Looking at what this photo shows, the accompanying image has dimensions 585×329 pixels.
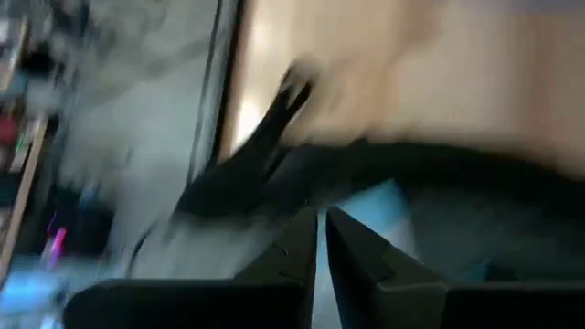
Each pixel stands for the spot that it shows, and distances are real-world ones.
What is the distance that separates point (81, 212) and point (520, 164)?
3.201 metres

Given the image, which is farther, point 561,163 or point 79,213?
point 79,213

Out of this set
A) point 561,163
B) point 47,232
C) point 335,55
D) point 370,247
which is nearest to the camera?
point 370,247

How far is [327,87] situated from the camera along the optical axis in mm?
371

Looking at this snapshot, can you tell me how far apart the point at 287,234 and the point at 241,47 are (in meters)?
0.488

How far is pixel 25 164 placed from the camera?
95.20 inches

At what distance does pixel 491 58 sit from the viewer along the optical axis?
0.846ft

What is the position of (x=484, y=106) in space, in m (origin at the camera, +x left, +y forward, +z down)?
(-0.164, 0.253, -0.053)

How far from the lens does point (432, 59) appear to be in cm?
29.0

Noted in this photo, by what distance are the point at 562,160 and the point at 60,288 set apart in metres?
3.715

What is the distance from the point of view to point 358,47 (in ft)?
1.156

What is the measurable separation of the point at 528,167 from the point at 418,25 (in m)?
0.181

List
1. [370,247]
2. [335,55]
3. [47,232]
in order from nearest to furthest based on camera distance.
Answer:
[370,247], [335,55], [47,232]

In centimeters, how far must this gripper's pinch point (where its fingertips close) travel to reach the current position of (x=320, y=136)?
25.7

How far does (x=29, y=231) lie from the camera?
242.3 cm

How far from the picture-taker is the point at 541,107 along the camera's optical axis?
0.228 meters

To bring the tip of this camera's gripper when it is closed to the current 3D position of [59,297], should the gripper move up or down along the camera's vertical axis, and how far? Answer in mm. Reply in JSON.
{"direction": "down", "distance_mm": 1214}

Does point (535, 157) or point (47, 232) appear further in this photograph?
point (47, 232)

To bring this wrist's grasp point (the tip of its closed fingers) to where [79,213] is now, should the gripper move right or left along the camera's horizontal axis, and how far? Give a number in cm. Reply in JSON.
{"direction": "left", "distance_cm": 193.0}

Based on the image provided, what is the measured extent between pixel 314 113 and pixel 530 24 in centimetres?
22.1

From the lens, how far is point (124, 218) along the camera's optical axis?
8.632ft

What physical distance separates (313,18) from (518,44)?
25.5cm

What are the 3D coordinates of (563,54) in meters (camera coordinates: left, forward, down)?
(-0.208, 0.226, -0.087)

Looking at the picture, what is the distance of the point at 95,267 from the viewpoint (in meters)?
2.737

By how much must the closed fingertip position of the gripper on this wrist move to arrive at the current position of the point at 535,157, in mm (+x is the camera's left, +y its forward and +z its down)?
(-171, 110, -26)

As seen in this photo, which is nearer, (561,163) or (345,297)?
(345,297)

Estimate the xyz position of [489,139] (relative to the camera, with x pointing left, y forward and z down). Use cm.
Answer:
(-16.2, 24.4, -2.3)
